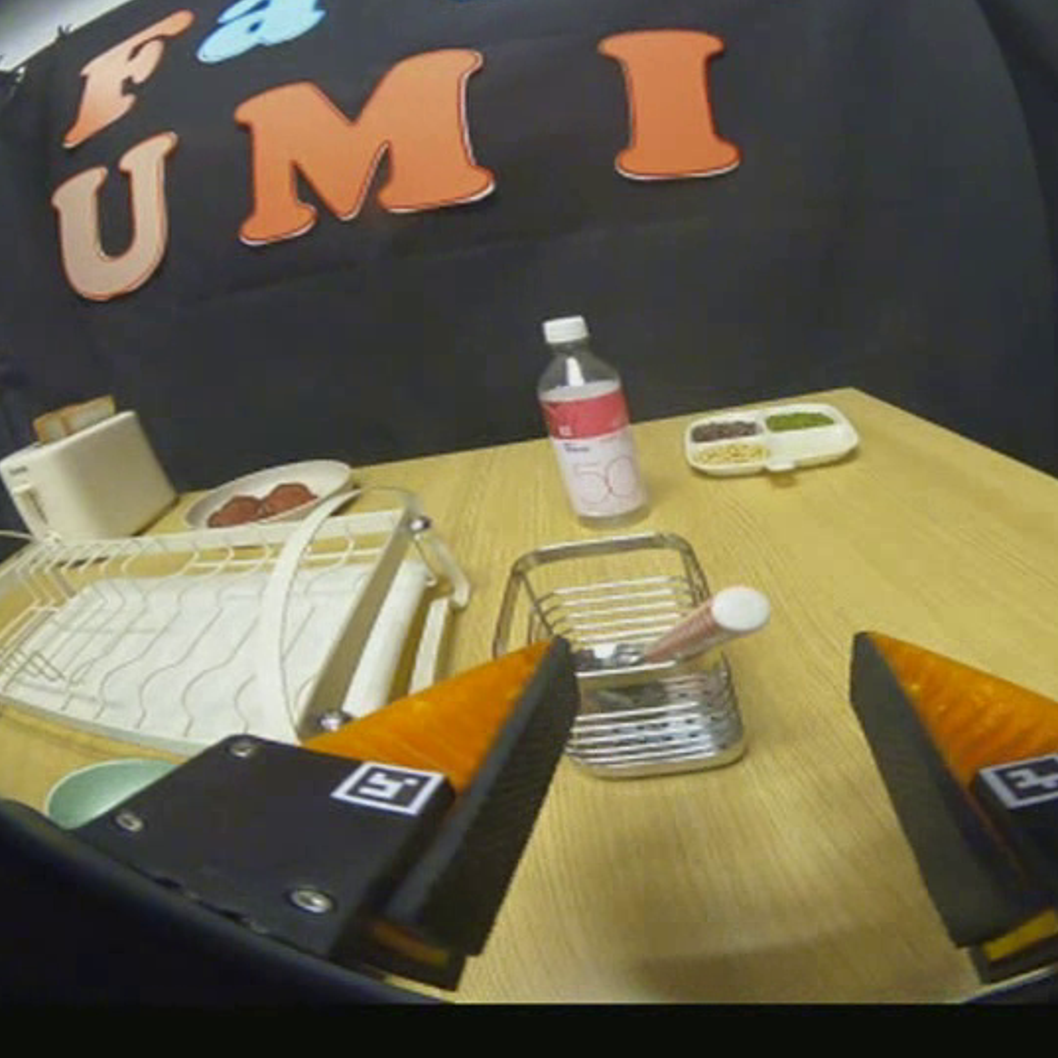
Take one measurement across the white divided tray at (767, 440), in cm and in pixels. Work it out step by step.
Real span ≈ 13.9 cm
Endpoints: (687, 451), (853, 429)
Apparent span = √((853 - 687)² + (451 - 429)²) = 167 px
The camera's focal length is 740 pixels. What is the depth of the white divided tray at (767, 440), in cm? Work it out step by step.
Distance = focal length · real span / apparent span = 740 · 13.9 / 167 = 61.6 cm
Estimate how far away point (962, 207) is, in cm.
73.7
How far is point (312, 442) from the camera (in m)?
0.796
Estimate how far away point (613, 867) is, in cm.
22.0
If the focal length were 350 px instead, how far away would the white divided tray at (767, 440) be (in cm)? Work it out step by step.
Distance = focal length · real span / apparent span = 350 · 13.9 / 167 = 29.1 cm
